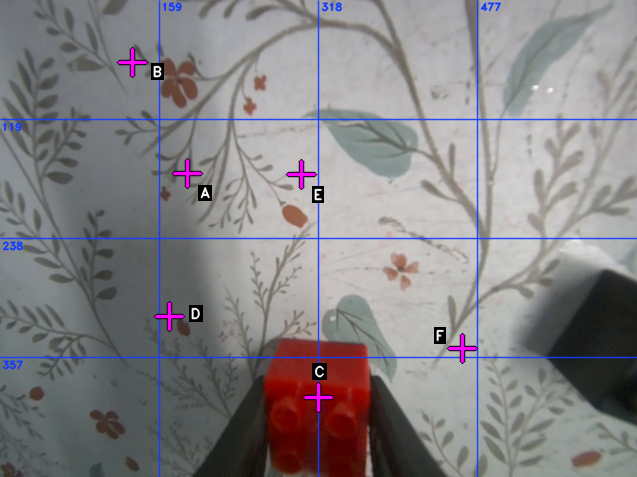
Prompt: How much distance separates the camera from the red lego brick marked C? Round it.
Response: 8 centimeters

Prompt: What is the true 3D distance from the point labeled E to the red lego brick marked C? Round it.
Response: 6 centimeters

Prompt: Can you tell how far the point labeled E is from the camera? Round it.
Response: 8 centimeters

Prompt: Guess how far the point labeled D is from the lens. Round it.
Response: 10 centimeters

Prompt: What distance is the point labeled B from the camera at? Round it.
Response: 8 centimeters

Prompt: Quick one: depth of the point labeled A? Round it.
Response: 9 centimeters

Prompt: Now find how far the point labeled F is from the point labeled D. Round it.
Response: 11 centimeters

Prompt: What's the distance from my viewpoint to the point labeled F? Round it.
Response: 9 centimeters

